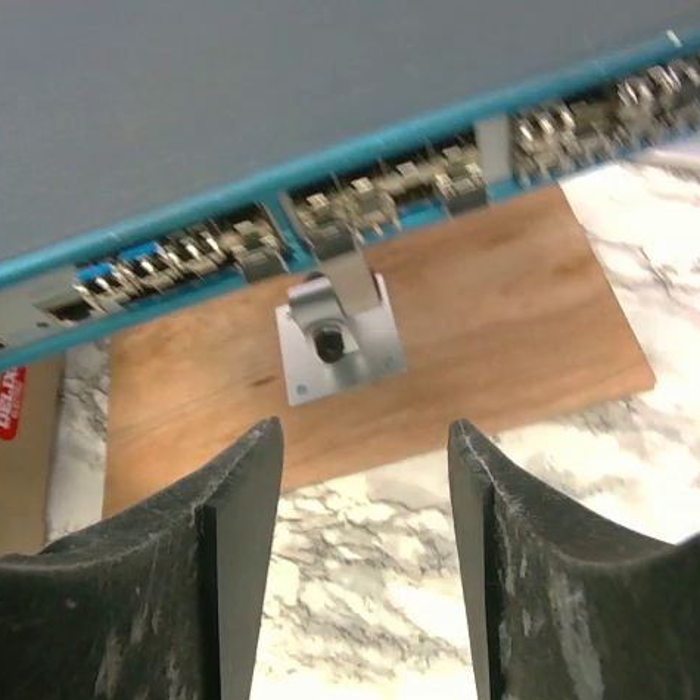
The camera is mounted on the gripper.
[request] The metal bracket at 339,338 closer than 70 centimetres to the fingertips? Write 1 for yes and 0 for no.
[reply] 1
